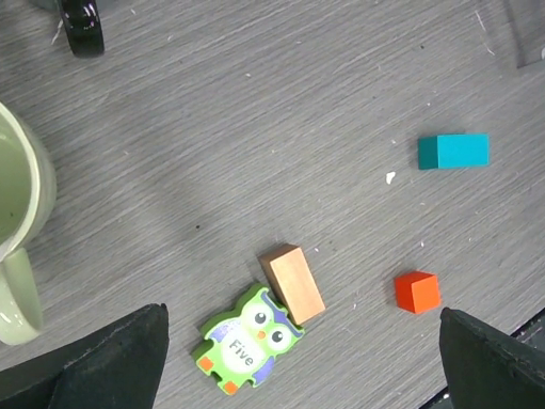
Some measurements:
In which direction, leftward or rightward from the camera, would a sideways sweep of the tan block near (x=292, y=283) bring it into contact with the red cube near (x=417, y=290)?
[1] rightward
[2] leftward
1
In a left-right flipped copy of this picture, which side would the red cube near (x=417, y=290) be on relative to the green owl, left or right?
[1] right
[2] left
2
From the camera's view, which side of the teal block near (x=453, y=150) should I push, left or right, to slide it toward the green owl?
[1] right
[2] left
1
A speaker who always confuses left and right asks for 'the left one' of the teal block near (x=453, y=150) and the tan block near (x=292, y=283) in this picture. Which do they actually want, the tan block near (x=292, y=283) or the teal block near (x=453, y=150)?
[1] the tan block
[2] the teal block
2
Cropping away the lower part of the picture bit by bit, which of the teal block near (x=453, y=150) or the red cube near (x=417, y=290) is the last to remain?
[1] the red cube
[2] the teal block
2
